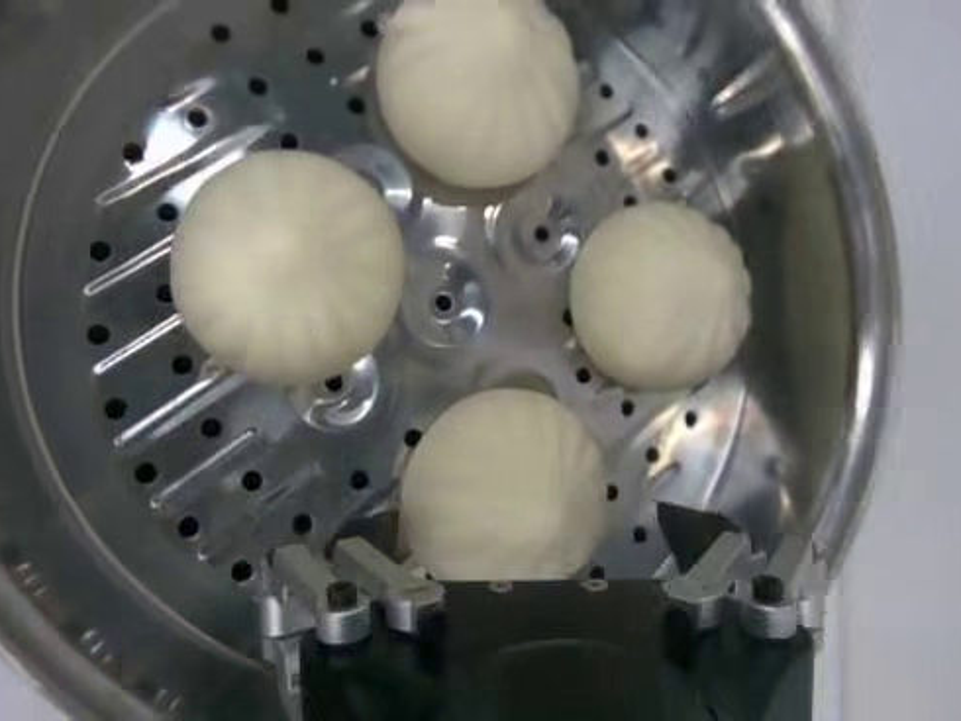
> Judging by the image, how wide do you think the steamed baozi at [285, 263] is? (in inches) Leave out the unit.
2.7
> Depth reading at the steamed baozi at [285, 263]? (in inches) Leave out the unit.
7.5
